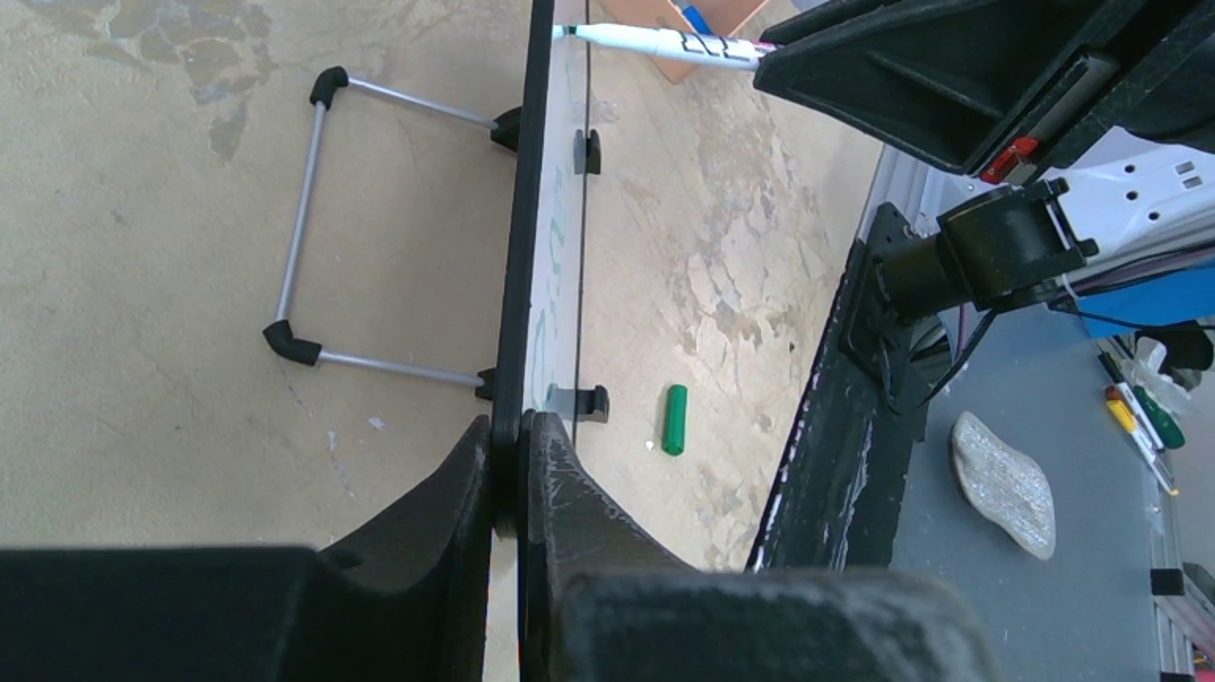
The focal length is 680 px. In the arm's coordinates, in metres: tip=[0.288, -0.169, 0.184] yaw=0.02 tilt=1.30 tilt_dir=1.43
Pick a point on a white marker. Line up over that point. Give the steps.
White marker: pixel (687, 48)
Going straight down, the gripper lands at: (322, 519)
Gap right in the picture ≈ 0.063 m
Gap up in the picture ≈ 0.147 m
Picture right, in the arm's axes = (cos(yaw), sin(yaw)) = (cos(0.02), sin(0.02)) = (1.000, 0.020)
Picture up, in the arm's axes = (-sin(yaw), cos(yaw)) = (-0.020, 1.000)
Move = gap right × picture right + gap up × picture up = 0.063 × (1.000, 0.020) + 0.147 × (-0.020, 1.000) = (0.060, 0.148) m
Target = tip + move = (0.288, -0.169) + (0.060, 0.148) = (0.348, -0.021) m
Length of the move = √(0.060² + 0.148²) = 0.160 m
Lined up before moving (within 0.02 m)? 0.160 ≥ 0.02, so no
